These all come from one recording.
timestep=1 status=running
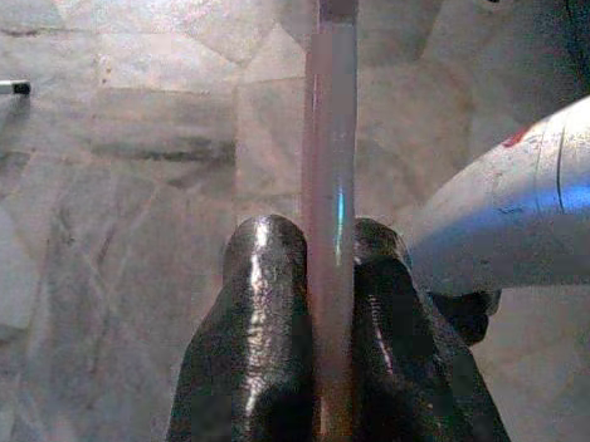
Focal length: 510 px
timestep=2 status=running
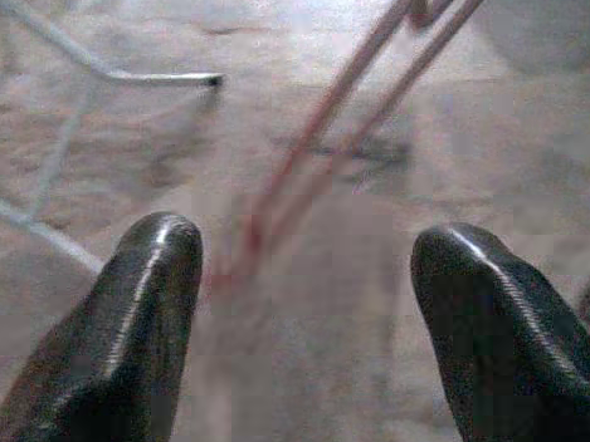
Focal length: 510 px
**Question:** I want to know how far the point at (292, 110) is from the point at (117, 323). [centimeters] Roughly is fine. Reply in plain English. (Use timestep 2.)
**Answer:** 90cm

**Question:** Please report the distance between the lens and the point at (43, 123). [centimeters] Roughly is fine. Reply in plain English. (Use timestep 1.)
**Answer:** Approximately 88cm.

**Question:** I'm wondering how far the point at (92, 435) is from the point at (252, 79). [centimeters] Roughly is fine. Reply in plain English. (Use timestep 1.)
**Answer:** They're about 64cm apart.

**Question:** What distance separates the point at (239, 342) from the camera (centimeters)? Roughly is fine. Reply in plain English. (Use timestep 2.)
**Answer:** I'd estimate 77cm.

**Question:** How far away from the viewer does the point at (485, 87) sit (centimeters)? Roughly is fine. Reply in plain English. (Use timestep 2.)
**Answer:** Estimated at 90cm.

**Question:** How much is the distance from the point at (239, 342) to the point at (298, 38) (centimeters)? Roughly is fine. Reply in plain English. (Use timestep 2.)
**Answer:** I get 61cm.

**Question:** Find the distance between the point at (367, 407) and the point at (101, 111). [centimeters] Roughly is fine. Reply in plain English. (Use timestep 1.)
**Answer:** Close to 93cm.

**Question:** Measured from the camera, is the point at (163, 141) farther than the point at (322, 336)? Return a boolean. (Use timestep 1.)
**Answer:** true

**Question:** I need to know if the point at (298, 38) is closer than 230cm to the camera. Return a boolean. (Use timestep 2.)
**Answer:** true

